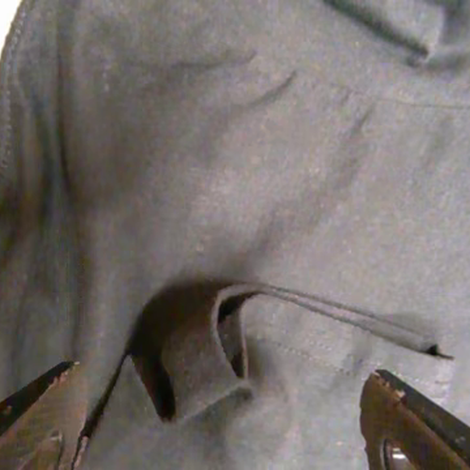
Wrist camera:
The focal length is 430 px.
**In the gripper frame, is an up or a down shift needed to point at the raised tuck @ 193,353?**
Down

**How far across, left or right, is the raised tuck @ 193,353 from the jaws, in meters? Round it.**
Left: 0.01 m

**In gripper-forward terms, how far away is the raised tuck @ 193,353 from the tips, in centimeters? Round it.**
About 5 cm

